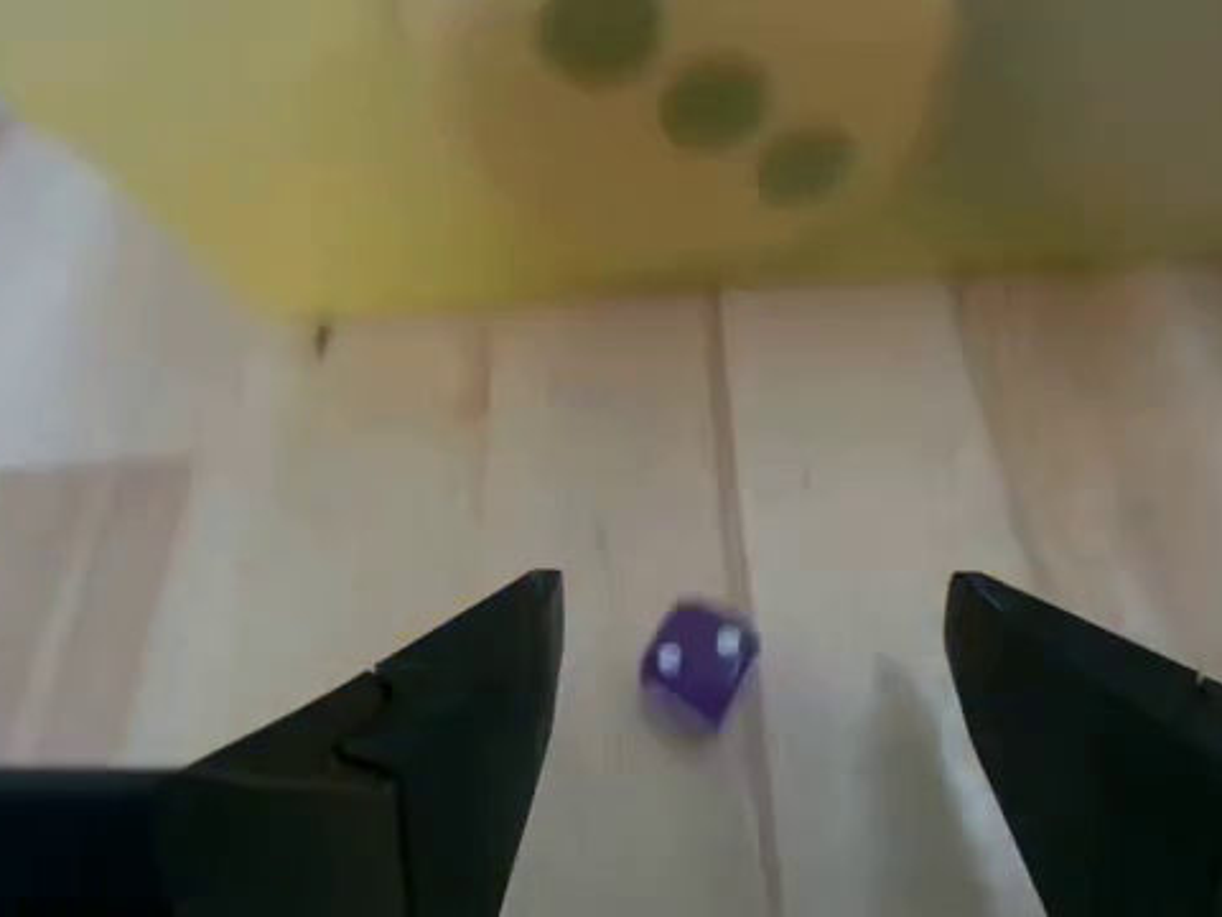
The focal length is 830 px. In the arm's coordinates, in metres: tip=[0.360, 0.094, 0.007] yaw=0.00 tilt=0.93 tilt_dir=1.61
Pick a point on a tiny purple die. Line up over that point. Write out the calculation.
Tiny purple die: pixel (701, 668)
Going straight down, the gripper lands at: (758, 624)
Offset right in the image ≈ -0.008 m
Offset up in the image ≈ -0.006 m
Image right, in the arm's axes = (cos(yaw), sin(yaw)) = (cos(0.00), sin(0.00)) = (1.000, 0.000)
Image up, in the arm's axes = (-sin(yaw), cos(yaw)) = (0.000, 1.000)
Move = offset right · image right + offset up · image up = -0.008 · (1.000, 0.000) + (-0.006) · (0.000, 1.000) = (-0.008, -0.006) m
Target = tip + move = (0.360, 0.094) + (-0.008, -0.006) = (0.352, 0.088) m
Distance to move = √((-0.008)² + (-0.006)²) = 0.010 m
Already lined up (within 0.02 m)? 0.010 < 0.02, so yes
